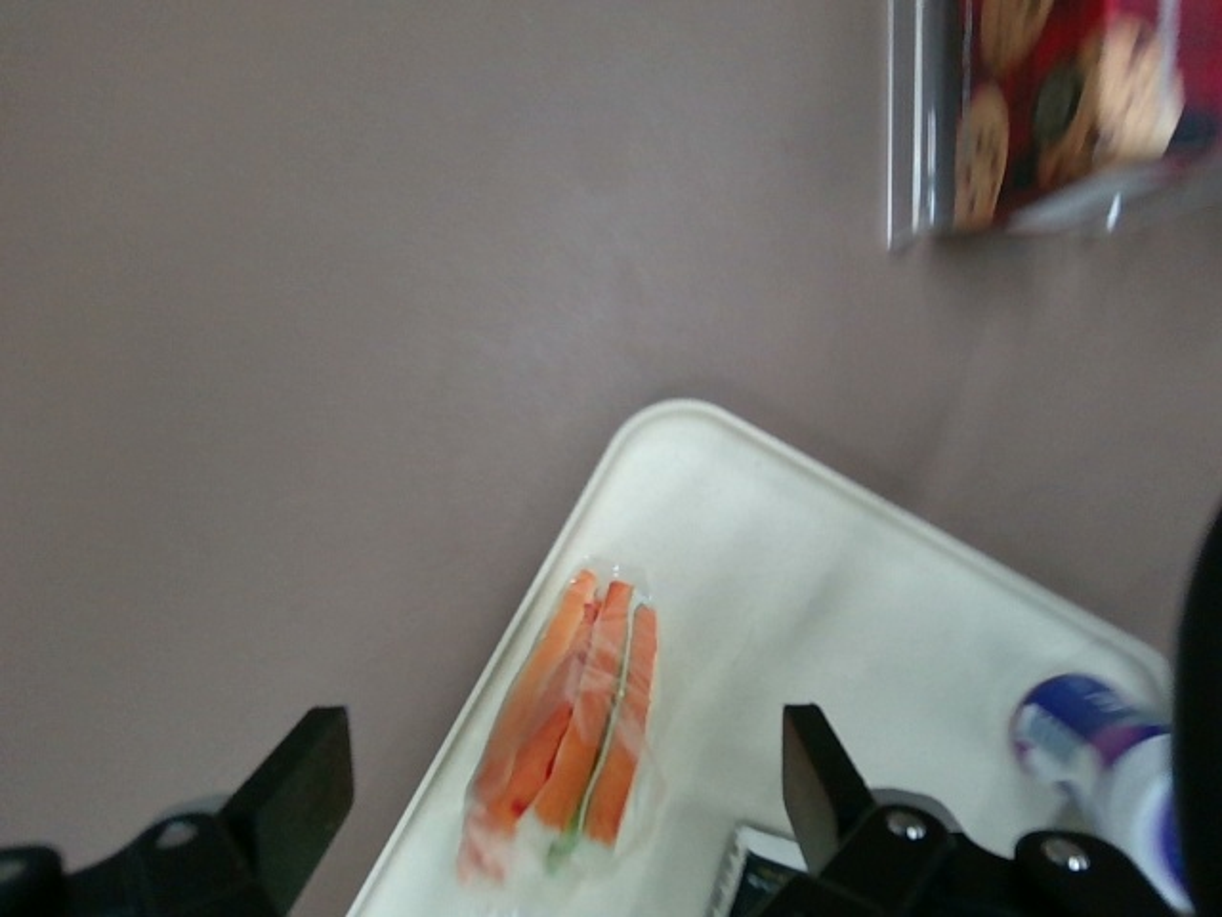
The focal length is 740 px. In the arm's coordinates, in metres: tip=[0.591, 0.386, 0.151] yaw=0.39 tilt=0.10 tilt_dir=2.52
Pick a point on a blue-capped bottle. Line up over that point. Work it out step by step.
Blue-capped bottle: pixel (1083, 740)
Spot straight below the gripper: (619, 568)
Gap right in the image ≈ 0.176 m
Gap up in the image ≈ -0.061 m
Image right, in the arm's axes = (cos(yaw), sin(yaw)) = (cos(0.39), sin(0.39)) = (0.925, 0.380)
Image up, in the arm's axes = (-sin(yaw), cos(yaw)) = (-0.380, 0.925)
Move = gap right × image right + gap up × image up = 0.176 × (0.925, 0.380) + (-0.061) × (-0.380, 0.925) = (0.186, 0.010) m
New position = tip + move = (0.591, 0.386) + (0.186, 0.010) = (0.777, 0.396) m
Distance to move = √(0.186² + 0.010²) = 0.186 m
Lined up already (within 0.02 m)? 0.186 ≥ 0.02, so no
